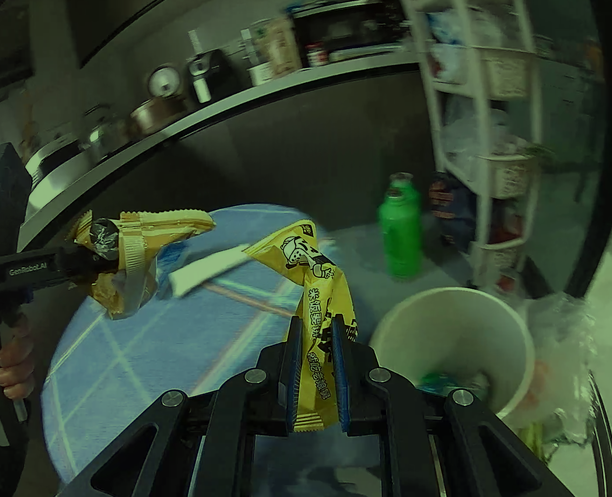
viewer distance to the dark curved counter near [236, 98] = 0.98 metres.
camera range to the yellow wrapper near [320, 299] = 0.12 metres.
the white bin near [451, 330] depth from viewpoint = 0.36 metres.
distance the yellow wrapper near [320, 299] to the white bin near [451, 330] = 0.35 metres.
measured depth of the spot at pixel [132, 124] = 1.09 metres.
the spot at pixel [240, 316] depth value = 0.28 metres.
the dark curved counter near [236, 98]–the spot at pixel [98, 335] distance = 1.01 metres.
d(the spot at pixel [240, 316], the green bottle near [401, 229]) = 0.72 metres.
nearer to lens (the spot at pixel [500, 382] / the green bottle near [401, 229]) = The spot at pixel [500, 382].
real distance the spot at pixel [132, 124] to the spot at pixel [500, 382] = 1.67 metres.
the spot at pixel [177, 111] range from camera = 1.19 metres.
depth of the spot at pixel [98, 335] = 0.34 metres.
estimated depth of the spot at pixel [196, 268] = 0.35 metres.
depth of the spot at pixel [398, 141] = 1.05 metres.
